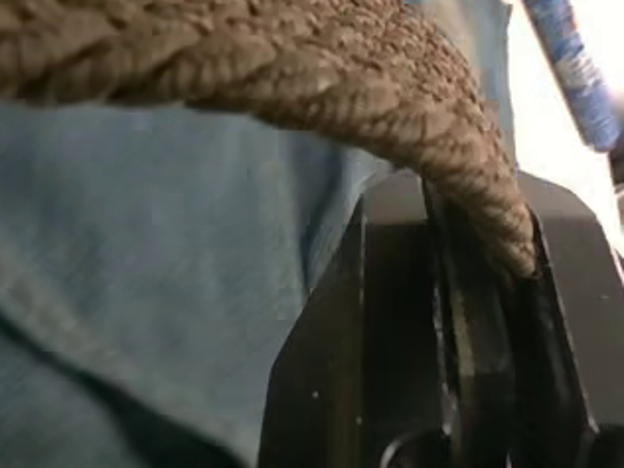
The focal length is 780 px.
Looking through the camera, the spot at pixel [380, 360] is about 6 cm away.
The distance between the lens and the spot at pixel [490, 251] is 7 cm.
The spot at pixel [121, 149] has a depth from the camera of 21 cm.
